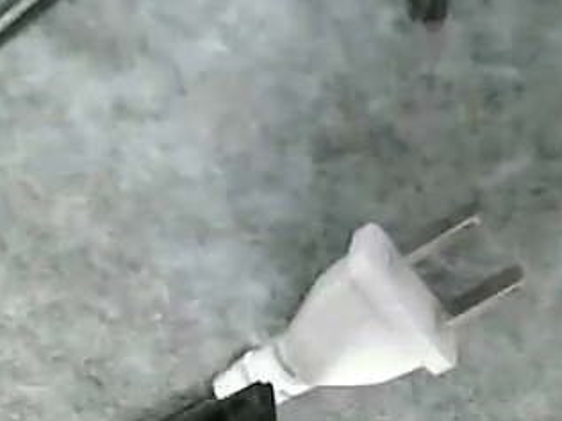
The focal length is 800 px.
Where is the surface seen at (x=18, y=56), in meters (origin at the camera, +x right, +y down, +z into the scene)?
(-0.035, -0.021, 0.114)

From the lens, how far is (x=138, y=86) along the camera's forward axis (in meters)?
0.115

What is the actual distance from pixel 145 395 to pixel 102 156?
4.1 centimetres

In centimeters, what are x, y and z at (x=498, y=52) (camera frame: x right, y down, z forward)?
(2.9, -2.1, 10.9)

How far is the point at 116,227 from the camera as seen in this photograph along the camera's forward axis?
123mm

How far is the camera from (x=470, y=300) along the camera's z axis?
0.123 meters

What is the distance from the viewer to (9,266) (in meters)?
0.126

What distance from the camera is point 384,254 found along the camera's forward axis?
0.118m

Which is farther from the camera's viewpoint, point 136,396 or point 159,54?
point 136,396

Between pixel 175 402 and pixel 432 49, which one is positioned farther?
pixel 175 402

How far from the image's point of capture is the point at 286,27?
0.363ft

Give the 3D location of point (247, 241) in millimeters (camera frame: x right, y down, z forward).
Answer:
(-5, 5, 122)

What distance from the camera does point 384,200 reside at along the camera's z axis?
11.8cm

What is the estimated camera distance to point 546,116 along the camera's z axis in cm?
11.2

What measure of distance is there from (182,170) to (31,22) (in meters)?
0.027

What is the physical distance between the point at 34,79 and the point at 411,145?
0.053 metres

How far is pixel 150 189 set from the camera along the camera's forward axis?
12.0 centimetres

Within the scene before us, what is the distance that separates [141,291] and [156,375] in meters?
0.015

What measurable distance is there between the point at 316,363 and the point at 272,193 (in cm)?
2.8

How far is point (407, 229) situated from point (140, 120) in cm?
4.1

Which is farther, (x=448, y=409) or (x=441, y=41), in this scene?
(x=448, y=409)
